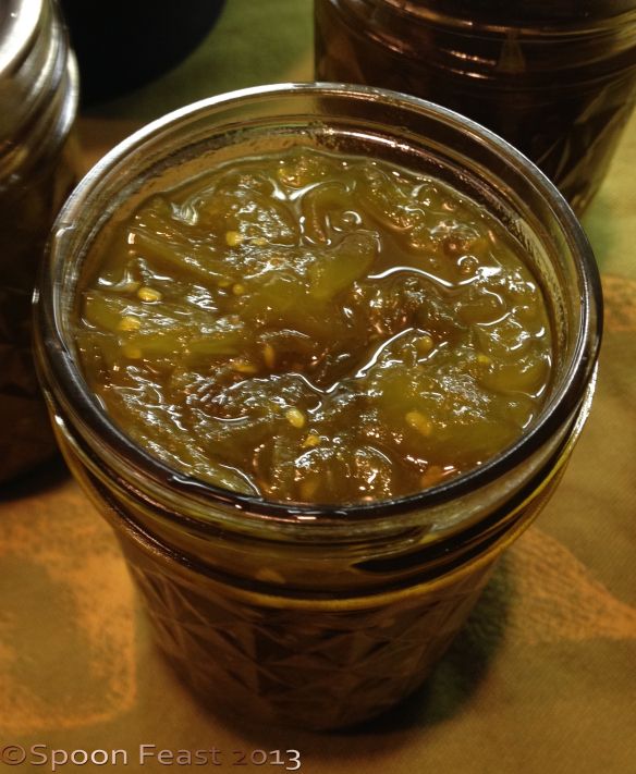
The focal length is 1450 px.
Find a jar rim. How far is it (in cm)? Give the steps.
Location: (293, 510)
Edges: (36, 331), (598, 340)
Size in pixels = sqrt((598 - 36)^2 + (340 - 331)^2) = 562 px
Physical size ≈ 6.6 cm
Depth = focal length * physical size / size in pixels = 1450 * 6.6 / 562 = 17.0 cm
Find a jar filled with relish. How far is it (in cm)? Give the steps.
Location: (315, 380)
Edges: (297, 724), (332, 88)
Size in pixels = sqrt((332 - 297)^2 + (724 - 88)^2) = 637 px
Physical size ≈ 8.2 cm
Depth = focal length * physical size / size in pixels = 1450 * 8.2 / 637 = 18.7 cm
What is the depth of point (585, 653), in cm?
22.0
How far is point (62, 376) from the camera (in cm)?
17.1
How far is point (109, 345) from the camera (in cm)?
18.4
